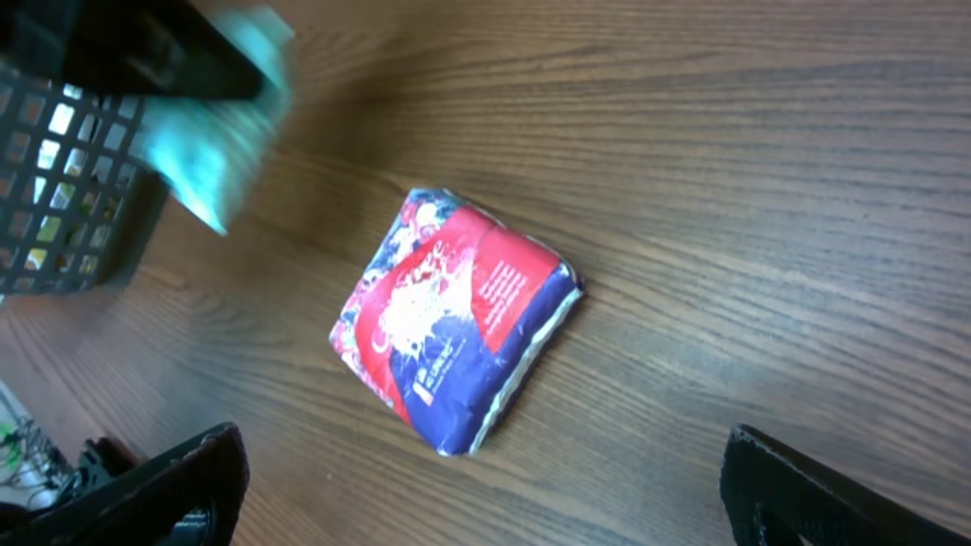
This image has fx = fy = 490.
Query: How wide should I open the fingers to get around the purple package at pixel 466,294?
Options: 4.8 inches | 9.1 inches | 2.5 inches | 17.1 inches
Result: 4.8 inches
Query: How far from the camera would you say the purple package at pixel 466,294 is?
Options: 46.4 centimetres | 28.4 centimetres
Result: 28.4 centimetres
